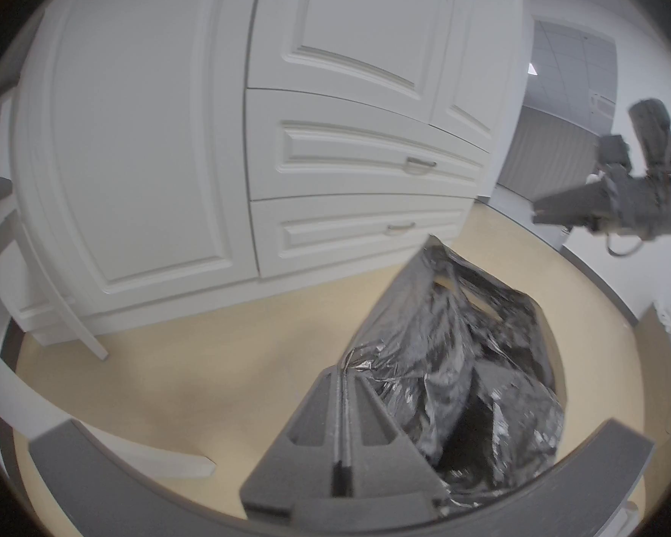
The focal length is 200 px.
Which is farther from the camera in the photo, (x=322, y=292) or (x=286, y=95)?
(x=322, y=292)

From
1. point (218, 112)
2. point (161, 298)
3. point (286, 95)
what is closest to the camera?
point (218, 112)

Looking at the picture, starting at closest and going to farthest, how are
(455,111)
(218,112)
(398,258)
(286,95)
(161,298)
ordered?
(218,112) → (286,95) → (161,298) → (455,111) → (398,258)

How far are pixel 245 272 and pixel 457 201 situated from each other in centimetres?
71.3

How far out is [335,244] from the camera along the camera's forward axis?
48.4cm

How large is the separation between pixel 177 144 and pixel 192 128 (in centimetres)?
3.3

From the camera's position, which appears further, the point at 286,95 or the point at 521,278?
the point at 521,278

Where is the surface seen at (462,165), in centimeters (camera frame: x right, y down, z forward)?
(40.0, -32.8, 50.4)

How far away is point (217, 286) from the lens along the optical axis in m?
0.402

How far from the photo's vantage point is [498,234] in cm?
116.5

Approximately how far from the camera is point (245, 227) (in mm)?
349

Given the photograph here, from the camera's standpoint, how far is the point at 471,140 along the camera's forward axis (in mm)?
456

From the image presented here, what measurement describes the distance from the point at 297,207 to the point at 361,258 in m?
0.261

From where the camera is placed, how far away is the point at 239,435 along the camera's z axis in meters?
0.248

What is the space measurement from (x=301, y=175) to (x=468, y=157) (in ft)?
1.794

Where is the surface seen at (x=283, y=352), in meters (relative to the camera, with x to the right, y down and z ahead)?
(-0.111, 0.177, 0.389)

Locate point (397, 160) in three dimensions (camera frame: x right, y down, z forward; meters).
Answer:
(0.141, -0.249, 0.401)

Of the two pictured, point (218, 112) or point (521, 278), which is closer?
point (218, 112)

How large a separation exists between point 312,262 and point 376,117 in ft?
1.148

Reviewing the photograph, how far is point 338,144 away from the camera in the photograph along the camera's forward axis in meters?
0.327

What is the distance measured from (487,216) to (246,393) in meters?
2.061

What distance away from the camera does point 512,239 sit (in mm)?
1157

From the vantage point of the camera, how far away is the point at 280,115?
0.255 metres
